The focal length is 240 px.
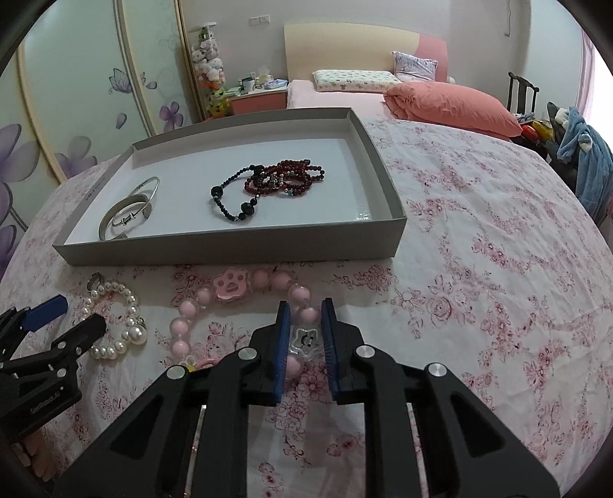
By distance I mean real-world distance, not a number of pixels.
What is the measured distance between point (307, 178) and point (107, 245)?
0.568ft

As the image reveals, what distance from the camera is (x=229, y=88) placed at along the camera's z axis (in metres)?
1.699

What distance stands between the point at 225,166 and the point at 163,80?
5.872 feet

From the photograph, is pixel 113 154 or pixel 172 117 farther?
pixel 172 117

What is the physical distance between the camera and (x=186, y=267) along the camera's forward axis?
15.4 cm

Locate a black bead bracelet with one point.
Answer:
(230, 201)

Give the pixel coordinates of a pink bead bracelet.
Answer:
(245, 303)

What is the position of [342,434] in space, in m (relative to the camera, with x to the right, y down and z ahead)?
(0.017, 0.088, 0.086)

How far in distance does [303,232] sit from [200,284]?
0.257 feet

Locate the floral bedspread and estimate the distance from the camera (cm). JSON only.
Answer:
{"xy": [479, 268], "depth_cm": 13.8}

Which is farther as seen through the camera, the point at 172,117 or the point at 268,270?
the point at 172,117

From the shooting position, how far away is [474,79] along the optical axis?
149.4 centimetres

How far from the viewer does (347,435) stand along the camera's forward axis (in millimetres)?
85

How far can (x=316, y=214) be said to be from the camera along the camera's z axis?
0.178 meters

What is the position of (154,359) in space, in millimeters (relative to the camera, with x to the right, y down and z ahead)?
(-92, 68, 111)

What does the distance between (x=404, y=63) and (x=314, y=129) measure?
6.592 feet

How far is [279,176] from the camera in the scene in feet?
0.644

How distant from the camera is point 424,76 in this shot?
4.776ft

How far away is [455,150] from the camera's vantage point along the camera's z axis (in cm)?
25.2

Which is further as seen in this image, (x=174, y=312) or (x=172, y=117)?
(x=172, y=117)
